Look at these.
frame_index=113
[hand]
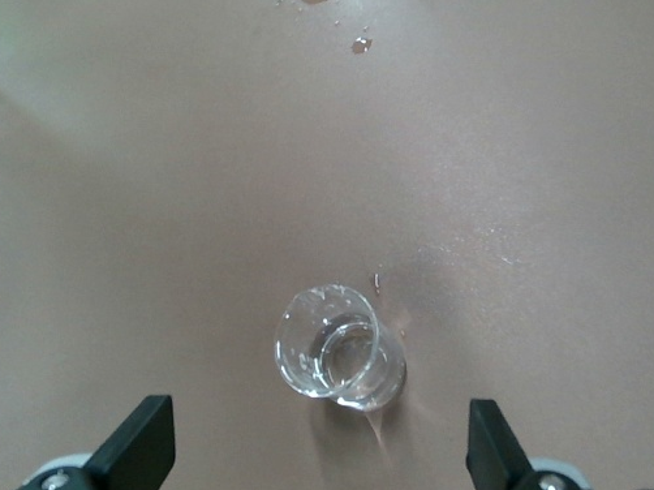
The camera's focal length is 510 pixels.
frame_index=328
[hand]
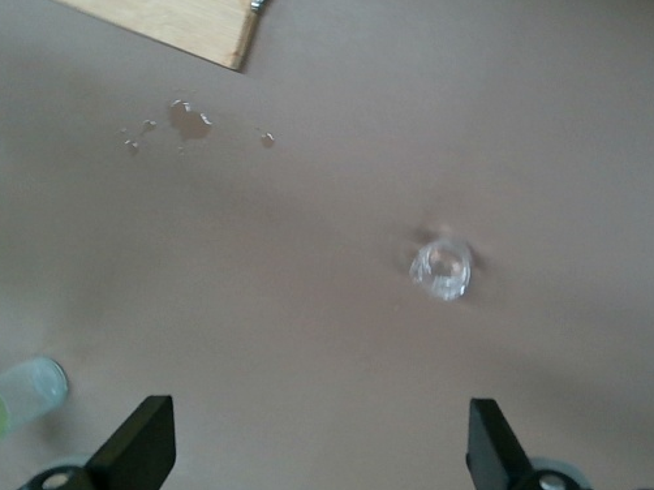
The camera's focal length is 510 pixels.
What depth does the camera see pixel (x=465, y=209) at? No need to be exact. Seen from the camera, pixel (x=465, y=209) lies at a depth of 47 cm.
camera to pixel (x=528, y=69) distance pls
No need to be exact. The camera is separated from pixel (x=528, y=69) by 42 cm.
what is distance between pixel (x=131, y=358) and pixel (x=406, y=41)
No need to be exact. The 3D distance between pixel (x=131, y=358) and pixel (x=406, y=41) comes to 50 cm.
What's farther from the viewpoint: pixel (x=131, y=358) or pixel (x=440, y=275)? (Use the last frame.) Of pixel (x=131, y=358) and pixel (x=440, y=275), the more remote from the camera is pixel (x=131, y=358).
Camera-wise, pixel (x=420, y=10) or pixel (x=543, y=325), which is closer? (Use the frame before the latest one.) Depth-wise, of pixel (x=420, y=10) and pixel (x=543, y=325), the nearer is pixel (x=543, y=325).
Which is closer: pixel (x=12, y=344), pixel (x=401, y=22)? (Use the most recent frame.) Looking at pixel (x=12, y=344) and pixel (x=401, y=22), the camera sits closer to pixel (x=401, y=22).
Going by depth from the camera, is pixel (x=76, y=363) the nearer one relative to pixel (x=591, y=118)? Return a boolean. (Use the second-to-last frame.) false
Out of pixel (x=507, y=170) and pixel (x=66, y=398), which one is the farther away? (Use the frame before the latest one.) Of pixel (x=507, y=170) and pixel (x=66, y=398), the more distant from the viewpoint is pixel (x=66, y=398).
